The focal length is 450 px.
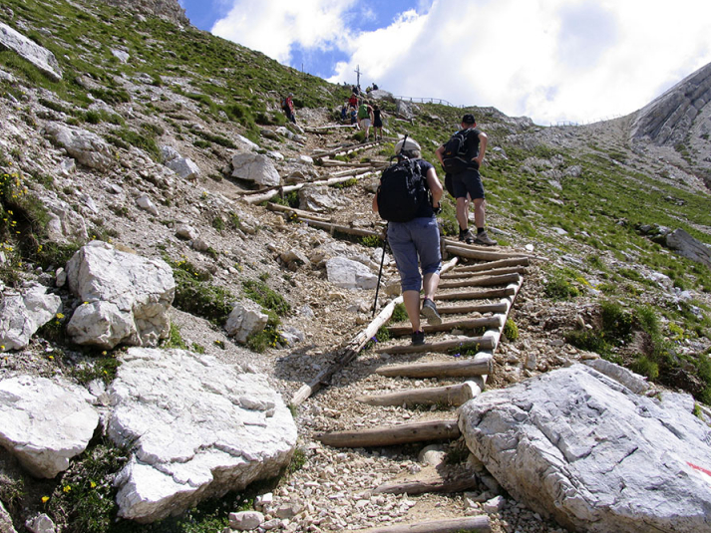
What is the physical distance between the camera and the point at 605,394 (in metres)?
4.02

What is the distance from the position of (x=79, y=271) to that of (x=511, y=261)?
7.54 meters

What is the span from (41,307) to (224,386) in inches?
75.8

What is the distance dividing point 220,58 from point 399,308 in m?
31.5

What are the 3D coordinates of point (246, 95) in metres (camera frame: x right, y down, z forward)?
(-5.82, -9.18, 24.13)

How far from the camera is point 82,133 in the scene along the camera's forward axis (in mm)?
8368

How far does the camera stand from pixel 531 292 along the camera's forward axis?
8.09 meters

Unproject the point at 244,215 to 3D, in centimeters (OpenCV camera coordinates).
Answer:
(-251, -115, 1020)

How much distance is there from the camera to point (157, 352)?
4.86 metres

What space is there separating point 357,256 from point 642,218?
20.5m

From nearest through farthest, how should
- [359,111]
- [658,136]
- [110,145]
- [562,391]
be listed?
[562,391], [110,145], [359,111], [658,136]

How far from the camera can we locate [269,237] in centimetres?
1018

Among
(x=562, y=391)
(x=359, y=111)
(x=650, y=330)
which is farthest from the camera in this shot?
(x=359, y=111)

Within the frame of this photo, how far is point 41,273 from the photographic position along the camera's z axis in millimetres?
4811

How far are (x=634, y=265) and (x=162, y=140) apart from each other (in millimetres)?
15064

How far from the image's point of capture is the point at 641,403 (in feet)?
13.5

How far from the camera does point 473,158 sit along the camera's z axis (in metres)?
9.55

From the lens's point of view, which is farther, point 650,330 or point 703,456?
point 650,330

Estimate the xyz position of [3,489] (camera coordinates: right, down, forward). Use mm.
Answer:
(-2385, 1514, 3025)

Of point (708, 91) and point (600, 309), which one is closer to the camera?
point (600, 309)

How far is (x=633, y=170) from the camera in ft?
159

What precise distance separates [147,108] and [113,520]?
580 inches

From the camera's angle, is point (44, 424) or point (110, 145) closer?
point (44, 424)
